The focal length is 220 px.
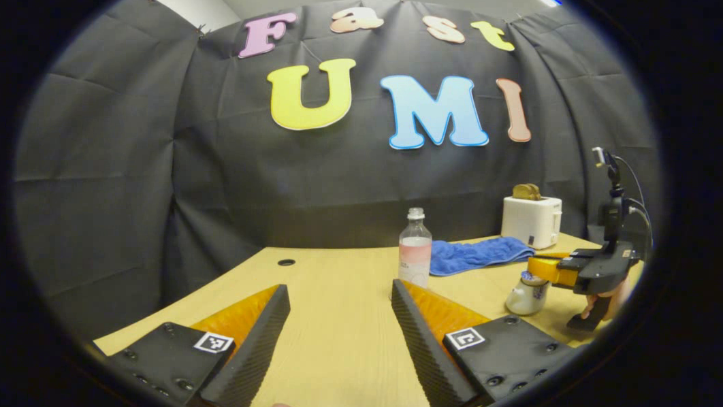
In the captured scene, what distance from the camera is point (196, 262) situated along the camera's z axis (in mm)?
759

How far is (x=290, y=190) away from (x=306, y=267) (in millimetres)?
317

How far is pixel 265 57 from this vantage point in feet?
2.17

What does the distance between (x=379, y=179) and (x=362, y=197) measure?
90mm

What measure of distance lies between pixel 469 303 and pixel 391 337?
0.576 feet

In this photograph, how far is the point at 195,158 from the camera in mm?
717

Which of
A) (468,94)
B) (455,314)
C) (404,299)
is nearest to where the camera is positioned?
(455,314)

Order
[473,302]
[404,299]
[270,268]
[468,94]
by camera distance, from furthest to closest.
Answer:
1. [468,94]
2. [270,268]
3. [473,302]
4. [404,299]

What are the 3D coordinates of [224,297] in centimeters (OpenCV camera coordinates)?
(-30.7, 25.5, 38.8)

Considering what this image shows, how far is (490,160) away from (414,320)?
0.82 metres

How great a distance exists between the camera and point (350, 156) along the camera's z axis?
2.378ft

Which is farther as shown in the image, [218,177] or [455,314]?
[218,177]

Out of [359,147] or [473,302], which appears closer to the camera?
[473,302]

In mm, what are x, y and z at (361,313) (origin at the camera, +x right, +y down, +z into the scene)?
(7, 242, 374)

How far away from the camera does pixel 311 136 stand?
0.71 meters

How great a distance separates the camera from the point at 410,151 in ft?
2.37

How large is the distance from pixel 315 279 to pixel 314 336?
0.771 ft

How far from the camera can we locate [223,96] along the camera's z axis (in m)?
0.68

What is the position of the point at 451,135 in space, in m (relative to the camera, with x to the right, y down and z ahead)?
(0.334, -0.272, 0.714)

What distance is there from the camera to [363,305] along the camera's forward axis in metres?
0.40

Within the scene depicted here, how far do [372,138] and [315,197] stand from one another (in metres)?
0.30

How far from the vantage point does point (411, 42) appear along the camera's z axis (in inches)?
25.94

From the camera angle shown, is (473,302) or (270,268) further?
(270,268)
